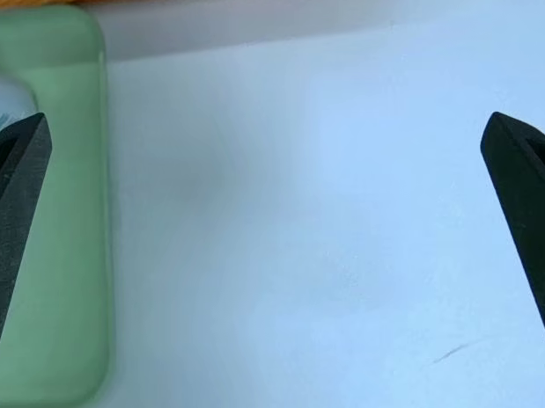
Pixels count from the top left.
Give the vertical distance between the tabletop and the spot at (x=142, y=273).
It's 0.0 cm up.
